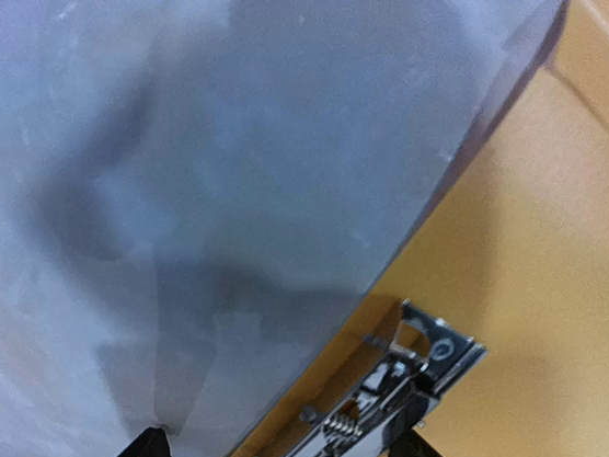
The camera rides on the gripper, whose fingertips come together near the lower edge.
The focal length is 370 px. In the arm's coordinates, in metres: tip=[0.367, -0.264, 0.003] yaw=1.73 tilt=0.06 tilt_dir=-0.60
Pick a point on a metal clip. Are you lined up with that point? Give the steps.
Metal clip: pixel (369, 422)
Spot straight below the gripper: (278, 450)
Error right in the picture ≈ 0.021 m
Error up in the picture ≈ 0.021 m
Picture right, in the arm's axes = (cos(yaw), sin(yaw)) = (cos(1.73), sin(1.73)) = (-0.159, 0.987)
Picture up, in the arm's axes = (-sin(yaw), cos(yaw)) = (-0.987, -0.159)
Move = error right × picture right + error up × picture up = 0.021 × (-0.159, 0.987) + 0.021 × (-0.987, -0.159) = (-0.024, 0.017) m
New position = tip + move = (0.367, -0.264) + (-0.024, 0.017) = (0.343, -0.247) m
Length of the move = √((-0.024)² + 0.017²) = 0.029 m
Lined up (within 0.02 m)? 0.029 ≥ 0.02, so no
